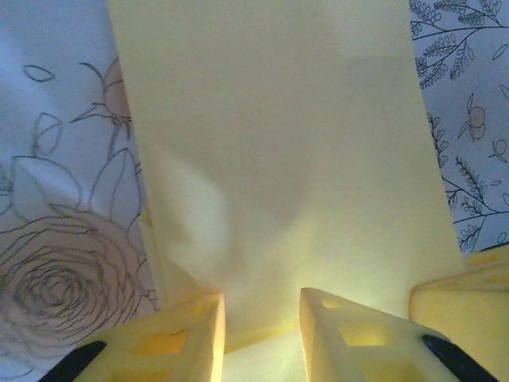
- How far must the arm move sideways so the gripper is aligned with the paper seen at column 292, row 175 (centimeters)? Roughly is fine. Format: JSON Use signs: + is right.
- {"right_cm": 1}
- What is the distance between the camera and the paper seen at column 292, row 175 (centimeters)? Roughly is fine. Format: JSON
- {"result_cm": 10}
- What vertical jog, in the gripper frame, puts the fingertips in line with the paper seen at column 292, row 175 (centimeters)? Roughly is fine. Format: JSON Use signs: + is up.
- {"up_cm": 3}
